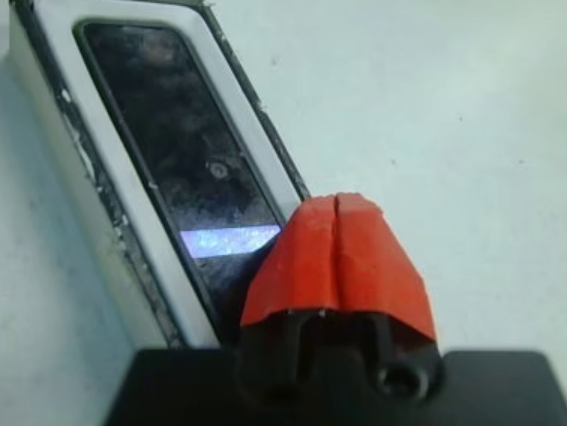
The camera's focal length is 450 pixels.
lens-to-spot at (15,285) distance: 9.8 cm
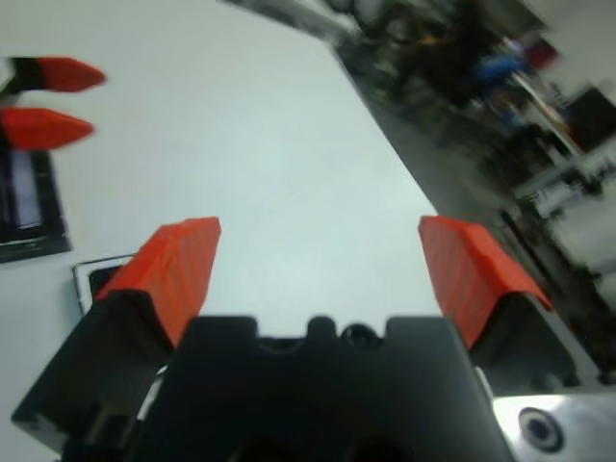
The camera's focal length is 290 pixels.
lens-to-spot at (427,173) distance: 246.5 cm
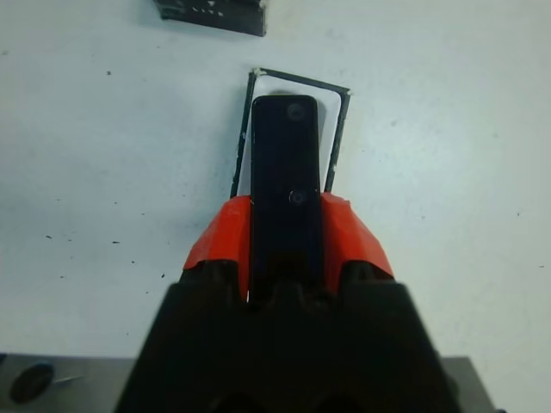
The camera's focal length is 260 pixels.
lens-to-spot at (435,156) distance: 15.4 cm
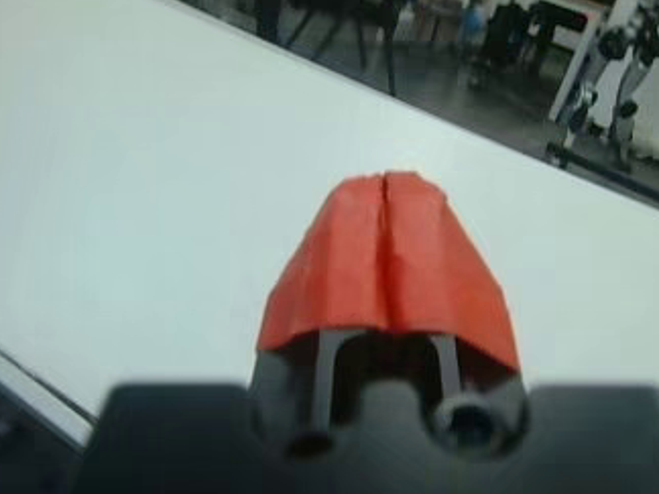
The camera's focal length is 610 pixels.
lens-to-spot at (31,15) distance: 66.2 cm
